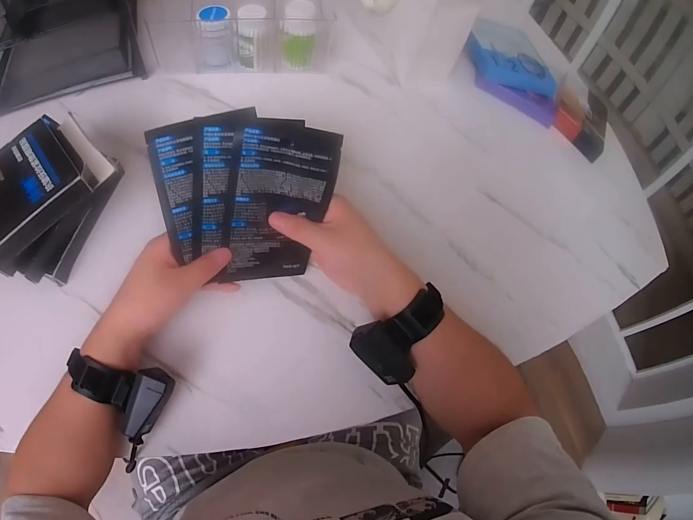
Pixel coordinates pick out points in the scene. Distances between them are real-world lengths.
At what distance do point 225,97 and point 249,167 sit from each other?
23.4 cm

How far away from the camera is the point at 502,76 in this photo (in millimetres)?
573

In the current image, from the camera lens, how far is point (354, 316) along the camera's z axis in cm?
42.2

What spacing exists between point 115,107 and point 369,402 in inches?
20.46

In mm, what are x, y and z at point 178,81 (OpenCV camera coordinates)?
(-235, -263, 471)

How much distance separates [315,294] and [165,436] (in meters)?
0.223

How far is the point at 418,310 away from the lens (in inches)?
14.20

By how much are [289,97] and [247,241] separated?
10.24 inches

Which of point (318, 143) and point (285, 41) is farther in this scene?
point (285, 41)

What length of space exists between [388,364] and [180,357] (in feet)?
0.694

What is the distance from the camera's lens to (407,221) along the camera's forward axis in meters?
0.478

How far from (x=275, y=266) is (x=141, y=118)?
292 millimetres

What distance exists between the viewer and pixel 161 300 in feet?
0.981

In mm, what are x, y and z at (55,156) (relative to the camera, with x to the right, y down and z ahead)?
(-266, -95, 267)

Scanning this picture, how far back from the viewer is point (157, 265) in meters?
0.300

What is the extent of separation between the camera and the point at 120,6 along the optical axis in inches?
15.56

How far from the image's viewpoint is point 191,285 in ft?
1.035

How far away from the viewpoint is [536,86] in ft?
1.986

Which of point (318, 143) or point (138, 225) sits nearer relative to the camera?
point (318, 143)

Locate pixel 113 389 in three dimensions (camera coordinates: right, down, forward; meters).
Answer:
(-0.200, 0.125, 0.283)
